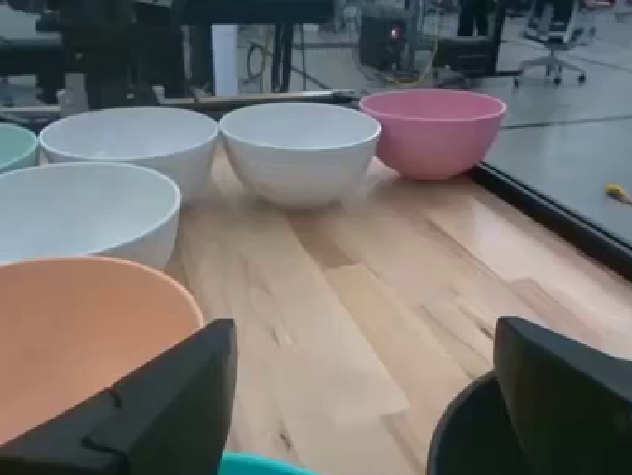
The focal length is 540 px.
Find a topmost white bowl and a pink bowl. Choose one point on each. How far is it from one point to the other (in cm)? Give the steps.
Topmost white bowl: pixel (159, 139), depth ≈ 57.1 cm
Pink bowl: pixel (439, 123), depth ≈ 49.7 cm
Gap across the image ≈ 28.0 cm
Depth gap = 57.1 - 49.7 = 7.4 cm
Total distance = √(gap across the image² + depth gap²) = √(28.0² + 7.4²) = 29.0 cm
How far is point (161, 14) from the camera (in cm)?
49.9
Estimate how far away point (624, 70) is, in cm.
442.9
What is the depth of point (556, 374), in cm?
8.4
